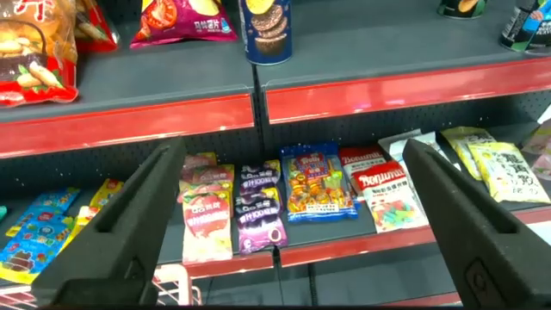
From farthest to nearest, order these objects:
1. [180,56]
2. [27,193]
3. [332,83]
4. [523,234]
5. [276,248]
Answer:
[27,193]
[276,248]
[180,56]
[332,83]
[523,234]

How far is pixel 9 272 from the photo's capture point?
63.1cm

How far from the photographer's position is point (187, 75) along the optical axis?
1.176ft

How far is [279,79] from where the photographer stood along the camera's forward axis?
329 mm

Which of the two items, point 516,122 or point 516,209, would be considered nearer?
point 516,209

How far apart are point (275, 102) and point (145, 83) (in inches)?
6.69

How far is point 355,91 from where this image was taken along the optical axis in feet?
1.09

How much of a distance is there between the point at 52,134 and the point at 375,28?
466 millimetres

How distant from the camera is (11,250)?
0.66 meters

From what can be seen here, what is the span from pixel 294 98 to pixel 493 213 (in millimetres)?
261

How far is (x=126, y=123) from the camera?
1.055 feet

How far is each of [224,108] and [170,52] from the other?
17.6 cm

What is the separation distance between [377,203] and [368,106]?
0.38 meters

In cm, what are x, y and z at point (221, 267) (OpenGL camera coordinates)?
(-12.7, -23.6, -61.4)

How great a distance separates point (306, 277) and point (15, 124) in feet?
2.90

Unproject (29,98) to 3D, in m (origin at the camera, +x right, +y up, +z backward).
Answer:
(-0.298, 0.074, -0.328)

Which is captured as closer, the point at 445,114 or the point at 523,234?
the point at 523,234

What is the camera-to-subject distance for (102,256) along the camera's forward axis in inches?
2.78

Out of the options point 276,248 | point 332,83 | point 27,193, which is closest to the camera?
point 332,83

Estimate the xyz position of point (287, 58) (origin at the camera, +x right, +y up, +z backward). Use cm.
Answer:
(1.1, 13.6, -36.9)

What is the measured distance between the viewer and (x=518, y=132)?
0.83m

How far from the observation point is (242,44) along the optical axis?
42.0 centimetres

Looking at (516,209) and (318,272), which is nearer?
(516,209)
